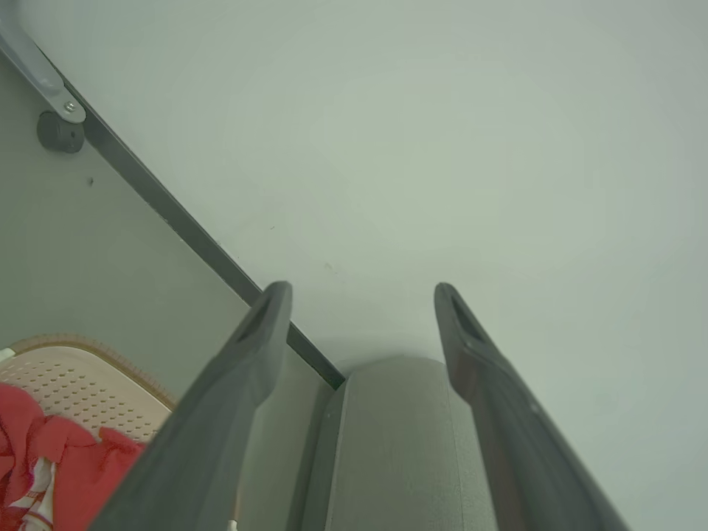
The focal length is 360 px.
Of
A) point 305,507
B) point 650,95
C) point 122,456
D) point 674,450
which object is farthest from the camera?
point 674,450

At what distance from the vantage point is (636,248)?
0.612 meters

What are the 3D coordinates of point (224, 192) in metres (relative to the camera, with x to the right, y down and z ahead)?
(-0.228, -0.130, 0.645)

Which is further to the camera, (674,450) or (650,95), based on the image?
(674,450)

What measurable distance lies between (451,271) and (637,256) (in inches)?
12.65

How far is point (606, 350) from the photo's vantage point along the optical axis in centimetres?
74.6

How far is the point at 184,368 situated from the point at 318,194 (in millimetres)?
371

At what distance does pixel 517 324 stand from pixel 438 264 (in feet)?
0.733

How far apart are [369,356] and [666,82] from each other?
2.311 ft

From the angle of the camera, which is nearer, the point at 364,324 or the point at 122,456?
the point at 122,456

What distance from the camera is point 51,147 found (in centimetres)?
54.5

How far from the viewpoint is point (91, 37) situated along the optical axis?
0.528 m

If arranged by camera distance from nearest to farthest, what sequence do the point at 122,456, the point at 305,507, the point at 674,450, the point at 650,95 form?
1. the point at 122,456
2. the point at 650,95
3. the point at 305,507
4. the point at 674,450

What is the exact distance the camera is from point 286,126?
573 millimetres

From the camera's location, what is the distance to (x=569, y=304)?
2.276 ft

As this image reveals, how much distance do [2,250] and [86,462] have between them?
0.284 m

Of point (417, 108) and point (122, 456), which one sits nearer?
point (122, 456)

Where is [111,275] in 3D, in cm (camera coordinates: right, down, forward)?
(-37.4, 1.5, 55.3)

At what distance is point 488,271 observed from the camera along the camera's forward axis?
26.58 inches

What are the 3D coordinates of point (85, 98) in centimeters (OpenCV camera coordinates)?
(-43.0, -26.8, 57.6)

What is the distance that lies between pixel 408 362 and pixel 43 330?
625 mm

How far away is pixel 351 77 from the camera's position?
0.527 m

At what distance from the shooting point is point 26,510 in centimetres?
32.9
